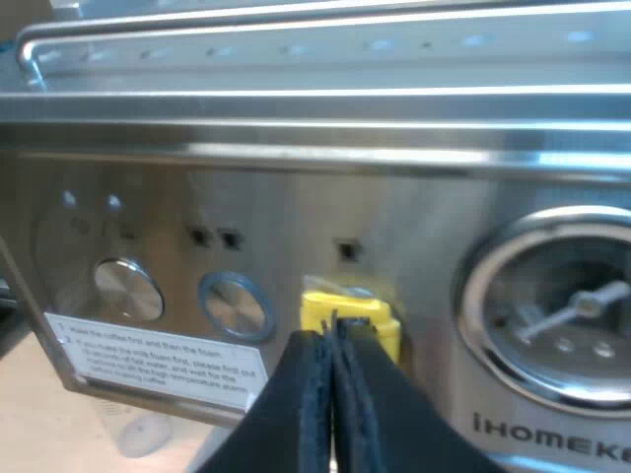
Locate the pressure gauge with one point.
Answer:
[562,316]

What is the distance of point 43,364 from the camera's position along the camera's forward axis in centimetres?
56.4

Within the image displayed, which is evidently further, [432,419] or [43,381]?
[43,381]

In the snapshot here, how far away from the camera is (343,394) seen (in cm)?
9.8

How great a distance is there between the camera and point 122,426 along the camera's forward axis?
430 mm

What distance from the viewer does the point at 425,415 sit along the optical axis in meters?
0.09

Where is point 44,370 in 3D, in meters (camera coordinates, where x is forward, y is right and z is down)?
(0.556, -0.256, 0.113)

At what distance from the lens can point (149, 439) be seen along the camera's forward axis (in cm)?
44.8

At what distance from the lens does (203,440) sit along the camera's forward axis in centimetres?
46.4

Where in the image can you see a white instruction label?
(158, 360)

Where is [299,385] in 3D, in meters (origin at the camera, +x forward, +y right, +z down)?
(0.095, -0.004, 0.022)

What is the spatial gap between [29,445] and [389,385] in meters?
0.48

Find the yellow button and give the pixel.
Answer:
[350, 310]

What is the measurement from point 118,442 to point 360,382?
15.51 inches

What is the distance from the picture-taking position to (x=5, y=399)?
526 mm

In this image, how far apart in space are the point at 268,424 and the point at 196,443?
1.344ft

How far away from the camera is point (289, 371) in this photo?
10.0cm
